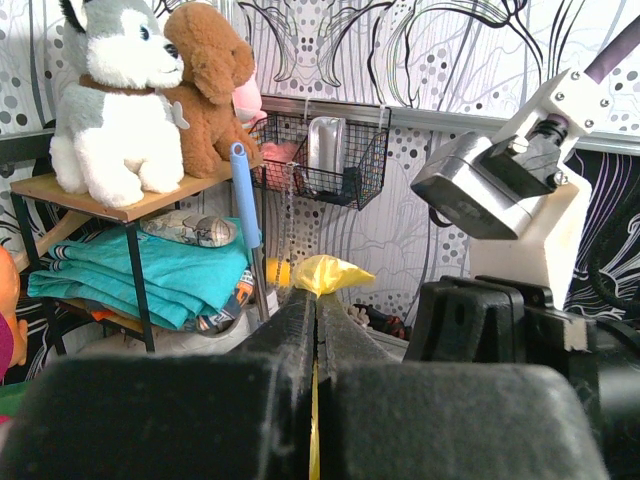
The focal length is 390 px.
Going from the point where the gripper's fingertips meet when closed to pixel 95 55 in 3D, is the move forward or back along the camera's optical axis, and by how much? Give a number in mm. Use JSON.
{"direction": "forward", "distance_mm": 237}

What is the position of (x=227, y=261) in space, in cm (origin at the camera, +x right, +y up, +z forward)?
(-13.4, -2.2, 56.7)

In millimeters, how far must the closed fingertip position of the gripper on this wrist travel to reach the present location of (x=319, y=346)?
62

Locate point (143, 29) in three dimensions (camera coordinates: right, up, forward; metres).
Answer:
(-0.188, 0.232, 0.410)

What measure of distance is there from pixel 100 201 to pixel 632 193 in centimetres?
76.7

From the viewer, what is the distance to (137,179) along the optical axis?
1.490 ft

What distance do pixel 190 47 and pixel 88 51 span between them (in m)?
0.13

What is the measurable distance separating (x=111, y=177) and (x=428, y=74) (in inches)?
21.27

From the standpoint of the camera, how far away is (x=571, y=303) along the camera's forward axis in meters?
0.72

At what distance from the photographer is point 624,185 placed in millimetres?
612

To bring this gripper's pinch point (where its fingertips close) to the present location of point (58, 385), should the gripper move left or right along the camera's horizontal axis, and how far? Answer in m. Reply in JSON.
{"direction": "left", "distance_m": 0.021}

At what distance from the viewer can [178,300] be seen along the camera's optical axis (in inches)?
19.66

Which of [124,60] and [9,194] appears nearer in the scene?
[124,60]

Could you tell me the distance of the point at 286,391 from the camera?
44mm

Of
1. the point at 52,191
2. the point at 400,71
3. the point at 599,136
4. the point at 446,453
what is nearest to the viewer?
the point at 446,453

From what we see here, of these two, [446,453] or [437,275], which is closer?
[446,453]

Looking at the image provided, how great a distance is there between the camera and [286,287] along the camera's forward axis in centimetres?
86.7

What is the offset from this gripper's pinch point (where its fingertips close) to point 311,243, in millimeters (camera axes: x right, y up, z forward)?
(-18, 22, 791)

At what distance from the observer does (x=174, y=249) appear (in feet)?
1.88

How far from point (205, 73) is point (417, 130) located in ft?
1.33

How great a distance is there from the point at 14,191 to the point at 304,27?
1.843 ft

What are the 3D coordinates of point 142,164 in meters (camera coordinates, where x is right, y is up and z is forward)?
(-0.214, 0.099, 0.467)

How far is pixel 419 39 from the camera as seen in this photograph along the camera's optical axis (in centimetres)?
66.2

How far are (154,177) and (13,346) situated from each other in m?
0.29

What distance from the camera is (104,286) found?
1.640 feet

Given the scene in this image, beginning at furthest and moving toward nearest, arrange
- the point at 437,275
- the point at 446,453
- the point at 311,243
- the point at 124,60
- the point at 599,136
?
the point at 311,243 > the point at 437,275 > the point at 599,136 > the point at 124,60 > the point at 446,453
